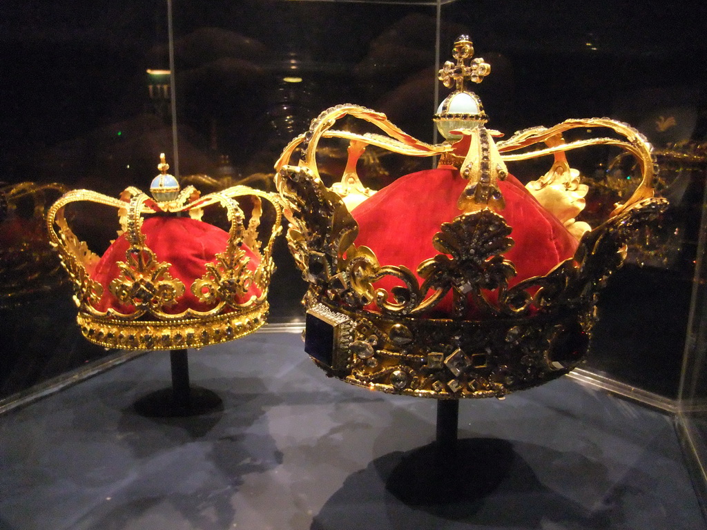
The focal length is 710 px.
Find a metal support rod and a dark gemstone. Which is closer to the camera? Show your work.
Metal support rod: at (179, 378), depth ≈ 57.7 cm
Dark gemstone: at (319, 339), depth ≈ 39.7 cm
Depths: 39.7 < 57.7
Closer: dark gemstone
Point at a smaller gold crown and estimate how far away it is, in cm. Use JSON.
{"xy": [172, 265], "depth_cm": 53.5}
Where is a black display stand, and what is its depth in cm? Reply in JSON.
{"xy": [450, 467], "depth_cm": 46.7}
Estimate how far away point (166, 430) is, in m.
0.54
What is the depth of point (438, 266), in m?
0.36
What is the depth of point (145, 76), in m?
0.70
